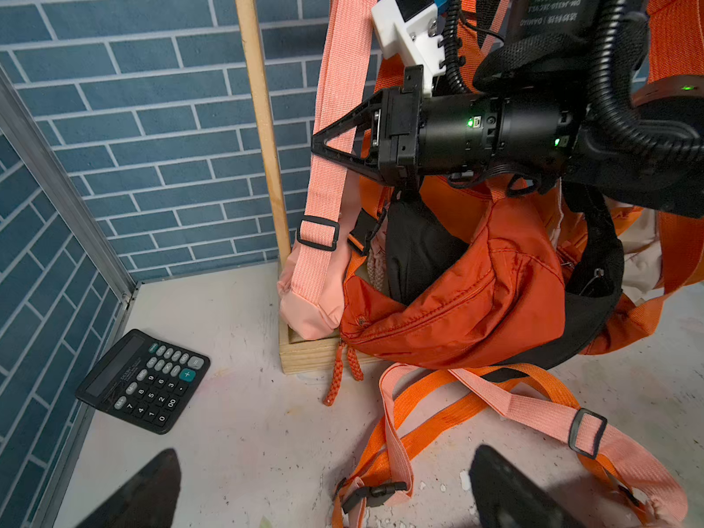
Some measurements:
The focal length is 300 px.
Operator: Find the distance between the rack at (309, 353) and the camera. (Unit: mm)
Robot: 423 mm
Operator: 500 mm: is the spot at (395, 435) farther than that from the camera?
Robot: no
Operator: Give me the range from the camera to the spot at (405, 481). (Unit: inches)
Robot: 12.6 in
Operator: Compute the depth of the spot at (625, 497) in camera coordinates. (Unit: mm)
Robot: 336 mm
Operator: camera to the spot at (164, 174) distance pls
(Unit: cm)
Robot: 52.4 cm
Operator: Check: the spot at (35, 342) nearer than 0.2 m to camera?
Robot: no
